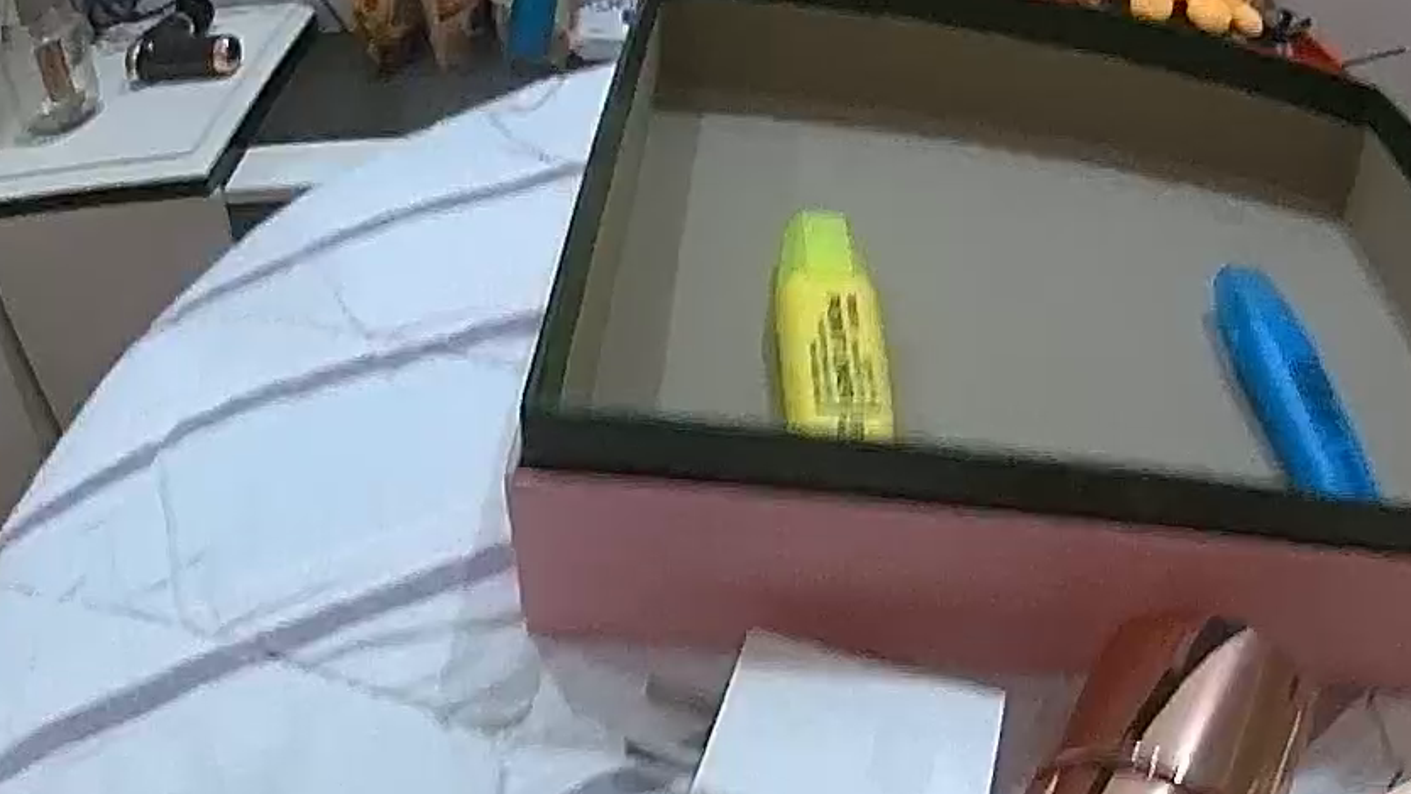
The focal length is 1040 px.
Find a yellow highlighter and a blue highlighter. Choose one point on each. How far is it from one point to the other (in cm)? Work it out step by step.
Yellow highlighter: pixel (828, 307), depth ≈ 24.9 cm
Blue highlighter: pixel (1269, 344), depth ≈ 25.2 cm
Difference in the image plane ≈ 12.8 cm
Depth difference = 25.2 - 24.9 = 0.3 cm
Distance = √(difference in the image plane² + depth difference²) = √(12.8² + 0.3²) = 12.8 cm
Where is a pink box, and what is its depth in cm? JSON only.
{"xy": [1044, 176], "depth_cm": 32.9}
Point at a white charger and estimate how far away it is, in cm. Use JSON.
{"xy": [846, 772], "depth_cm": 17.1}
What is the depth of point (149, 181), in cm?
83.6
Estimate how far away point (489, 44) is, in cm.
102.0
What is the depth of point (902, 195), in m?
0.313
